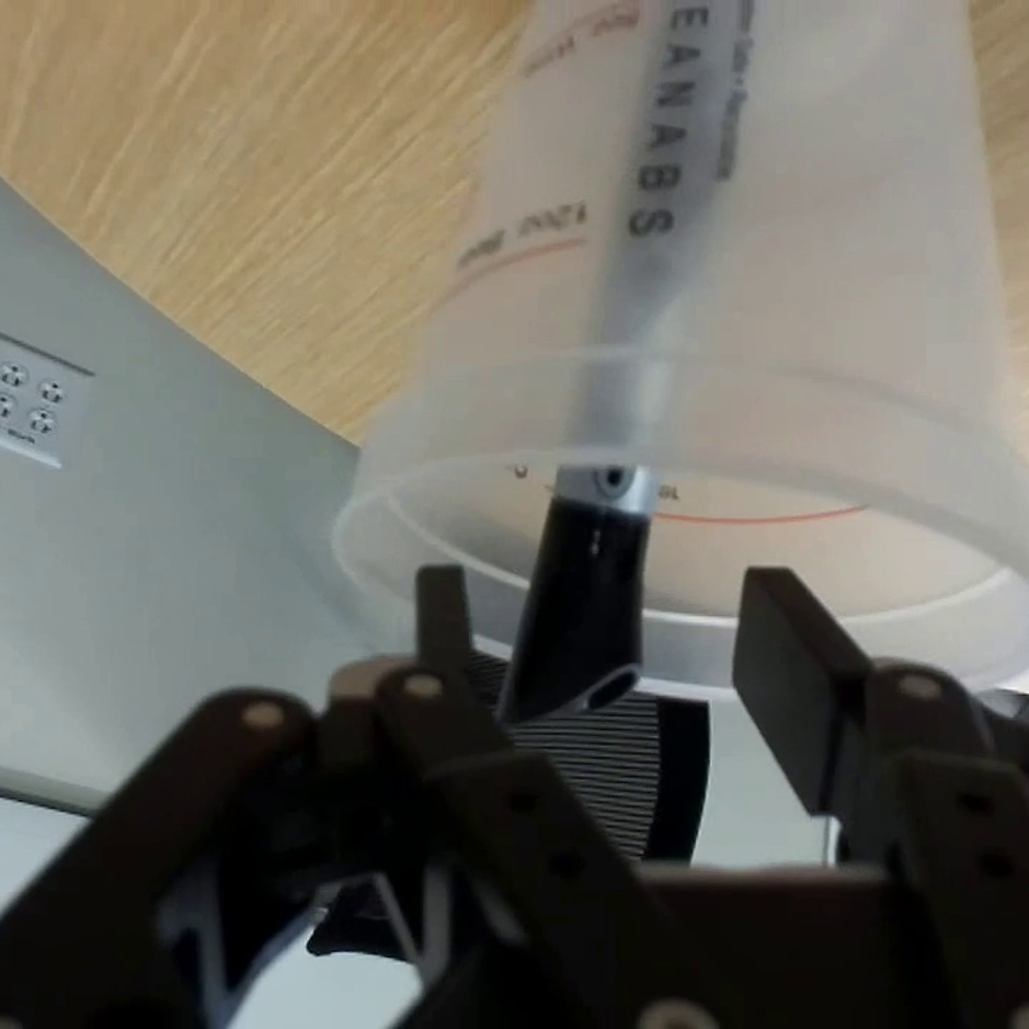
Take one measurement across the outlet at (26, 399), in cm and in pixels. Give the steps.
True span ~ 11.8 cm
Endpoints: (7, 448), (45, 354)
Span in pixels = sqrt((45 - 7)**2 + (448 - 354)**2) = 101 px
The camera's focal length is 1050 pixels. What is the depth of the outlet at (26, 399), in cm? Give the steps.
Distance = focal length * true span / span in pixels = 1050 * 11.8 / 101 = 122.7 cm
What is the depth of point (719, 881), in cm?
9.6
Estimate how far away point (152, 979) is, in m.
0.083
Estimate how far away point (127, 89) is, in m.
0.231
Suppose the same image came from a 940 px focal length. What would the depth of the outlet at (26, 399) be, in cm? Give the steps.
Distance = focal length * true span / span in pixels = 940 * 11.8 / 101 = 109.8 cm
